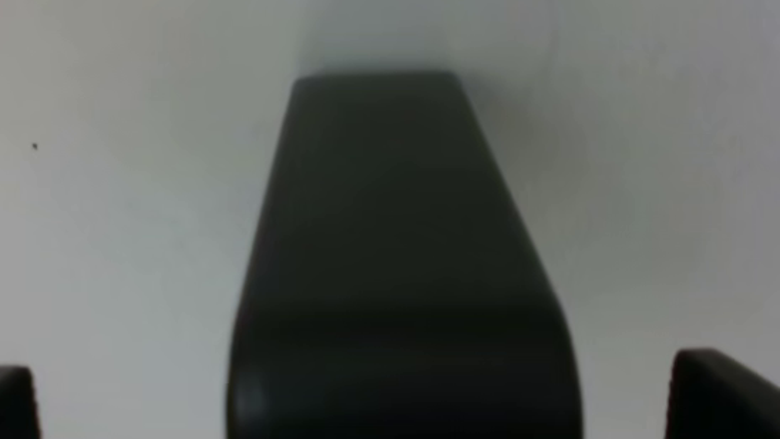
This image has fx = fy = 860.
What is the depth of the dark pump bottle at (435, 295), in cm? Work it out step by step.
Physical size ≈ 3.2 cm
Edges: (242, 295), (555, 295)
Size in the image = 555 - 242 = 313 px
Distance from the camera = focal length × physical size / size in the image = 860 × 3.2 / 313 = 8.8 cm
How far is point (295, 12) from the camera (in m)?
0.164
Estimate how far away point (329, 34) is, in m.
0.165
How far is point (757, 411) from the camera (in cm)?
9.6
